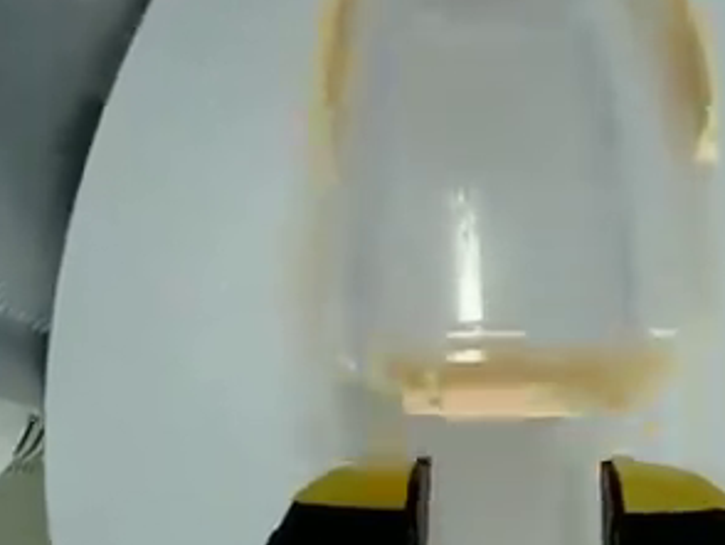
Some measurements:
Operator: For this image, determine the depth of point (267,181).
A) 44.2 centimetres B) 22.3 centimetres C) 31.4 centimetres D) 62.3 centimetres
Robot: B
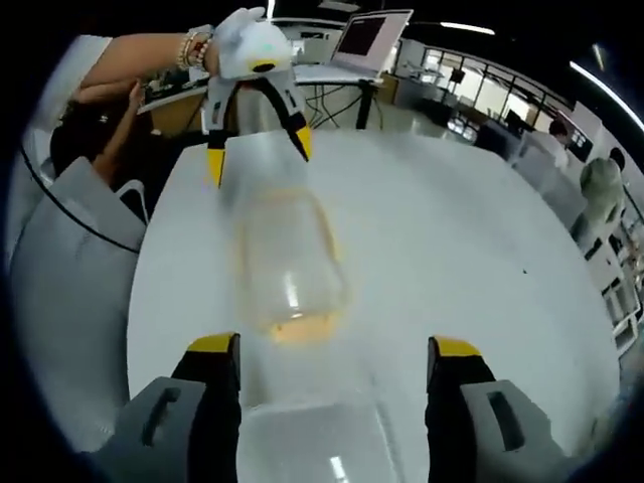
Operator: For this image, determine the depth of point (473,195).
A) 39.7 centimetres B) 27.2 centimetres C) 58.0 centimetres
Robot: A
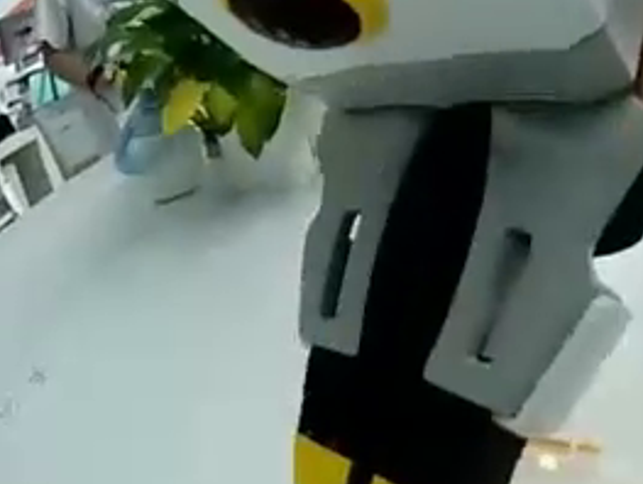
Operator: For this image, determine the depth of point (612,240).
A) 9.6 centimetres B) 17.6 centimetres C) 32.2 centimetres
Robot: A
